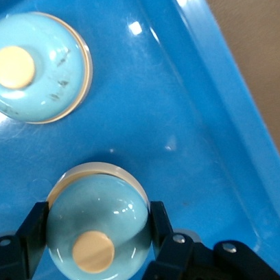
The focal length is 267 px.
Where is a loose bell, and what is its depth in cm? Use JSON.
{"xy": [32, 66], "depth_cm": 12.3}
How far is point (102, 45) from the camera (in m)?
0.16
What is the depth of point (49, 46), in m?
0.13
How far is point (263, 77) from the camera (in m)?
0.16
